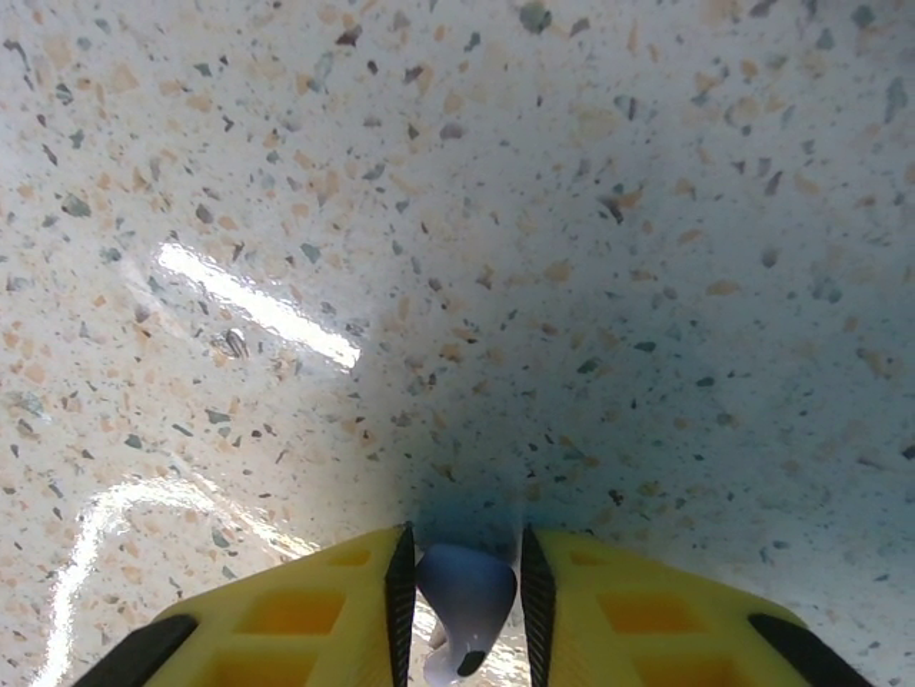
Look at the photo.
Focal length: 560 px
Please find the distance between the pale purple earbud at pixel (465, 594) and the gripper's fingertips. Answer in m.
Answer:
Roughly 0.007 m.
